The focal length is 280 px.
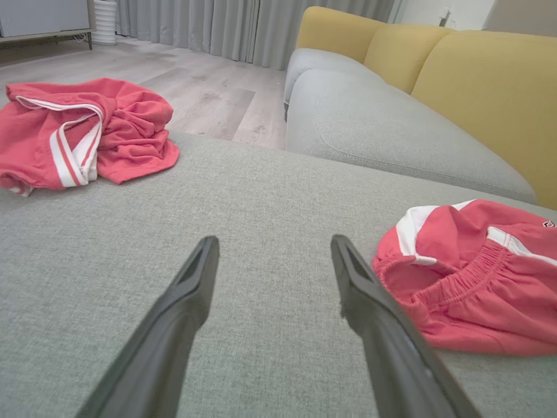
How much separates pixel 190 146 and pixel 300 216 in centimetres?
19.7

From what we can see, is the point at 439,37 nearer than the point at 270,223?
No

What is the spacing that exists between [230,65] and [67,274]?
10.720 ft

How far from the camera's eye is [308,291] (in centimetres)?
20.2

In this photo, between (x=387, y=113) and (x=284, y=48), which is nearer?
(x=387, y=113)

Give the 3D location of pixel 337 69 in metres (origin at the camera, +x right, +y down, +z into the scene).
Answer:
(0.311, -0.725, 1.509)

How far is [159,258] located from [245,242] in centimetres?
6.6

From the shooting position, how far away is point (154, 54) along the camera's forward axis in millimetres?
2763

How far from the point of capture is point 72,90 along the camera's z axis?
1.087 ft

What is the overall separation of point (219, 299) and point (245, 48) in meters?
3.769

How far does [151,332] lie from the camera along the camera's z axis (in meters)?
0.064

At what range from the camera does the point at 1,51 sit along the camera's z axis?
6.232 feet

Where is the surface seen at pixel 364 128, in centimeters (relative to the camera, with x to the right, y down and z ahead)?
(20.4, -19.1, 68.1)

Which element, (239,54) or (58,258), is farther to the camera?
(239,54)

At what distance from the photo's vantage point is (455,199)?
388mm

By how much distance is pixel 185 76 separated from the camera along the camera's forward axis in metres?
2.260

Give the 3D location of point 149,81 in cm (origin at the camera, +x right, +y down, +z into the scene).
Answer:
(-88.6, -88.0, 196.3)

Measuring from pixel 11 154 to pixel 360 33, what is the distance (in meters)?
2.845

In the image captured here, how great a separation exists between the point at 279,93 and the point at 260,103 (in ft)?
1.561

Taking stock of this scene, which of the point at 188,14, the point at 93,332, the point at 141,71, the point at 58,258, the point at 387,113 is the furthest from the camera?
the point at 188,14

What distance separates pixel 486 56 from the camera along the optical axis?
1028 millimetres

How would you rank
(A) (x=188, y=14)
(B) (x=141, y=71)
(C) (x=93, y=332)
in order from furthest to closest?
(A) (x=188, y=14) > (B) (x=141, y=71) > (C) (x=93, y=332)

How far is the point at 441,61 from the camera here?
1.327 metres
